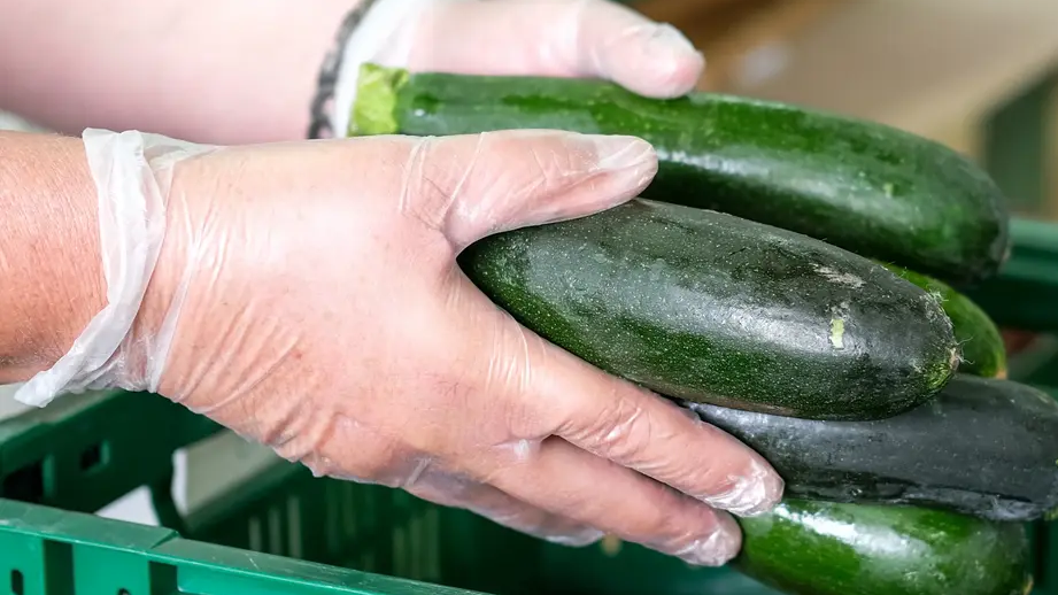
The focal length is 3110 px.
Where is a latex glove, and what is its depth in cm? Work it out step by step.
Position in the image: (399, 330)
Edge pixels: (105, 201), (775, 489)
Size in pixels = sqrt((775 - 105)^2 + (489 - 201)^2) = 729 px
True size: about 18.5 cm
Distance = focal length * true size / size in pixels = 3110 * 18.5 / 729 = 78.9 cm
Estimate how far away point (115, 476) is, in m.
0.872
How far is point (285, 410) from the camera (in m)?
0.804
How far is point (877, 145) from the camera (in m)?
0.856
